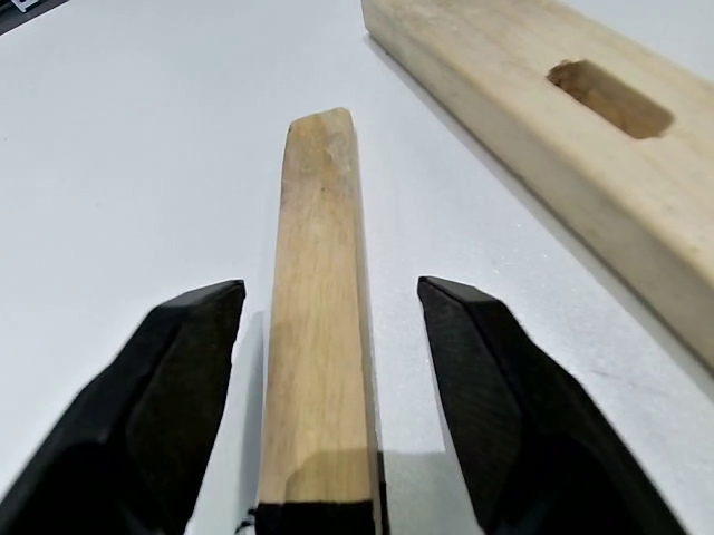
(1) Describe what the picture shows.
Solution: Two black gripper fingers are on either side of a narrow wooden piece with a black end, on a white surface beside a thicker slotted piece of wood.
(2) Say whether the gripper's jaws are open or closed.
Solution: open
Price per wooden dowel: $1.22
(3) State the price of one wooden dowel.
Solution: One wooden dowel costs $1.22.
(4) How much further from the lens than point [695, 406] is point [251, 255]?
Solution: 47 millimeters
(5) Identify whichever of point [563, 235] and point [339, 392] lies farther from the camera.
Solution: Point [563, 235]
(6) How far into the scene is the point at [318, 336], counting from the camera?
Solution: 90 millimeters
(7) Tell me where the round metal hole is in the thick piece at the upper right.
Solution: The hole in that piece isn't round or metal; it is an elongated slot cut into wood.
